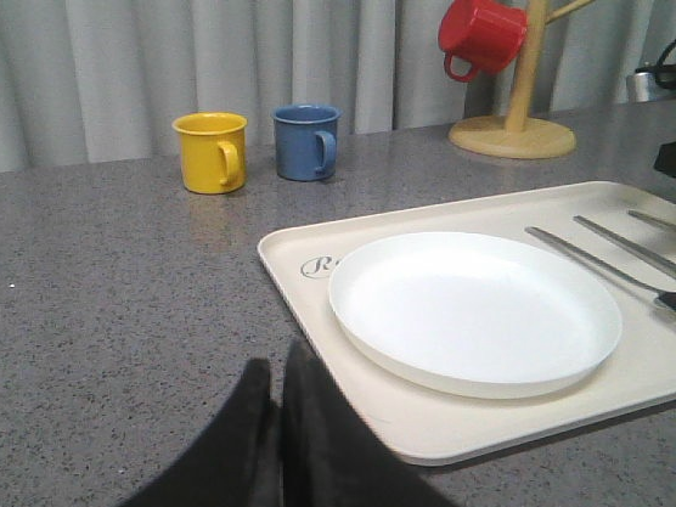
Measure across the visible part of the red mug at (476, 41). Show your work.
Physical size: about 8.9 cm
Endpoints: (439, 41), (522, 41)
Apparent size = 522 - 439 = 83 px
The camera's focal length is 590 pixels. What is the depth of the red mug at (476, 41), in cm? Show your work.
Distance = focal length * physical size / apparent size = 590 * 8.9 / 83 = 63.3 cm
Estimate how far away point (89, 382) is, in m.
0.359
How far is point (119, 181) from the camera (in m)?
0.667
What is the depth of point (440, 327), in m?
0.394
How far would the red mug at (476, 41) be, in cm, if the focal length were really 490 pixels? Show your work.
Distance = focal length * physical size / apparent size = 490 * 8.9 / 83 = 52.5 cm
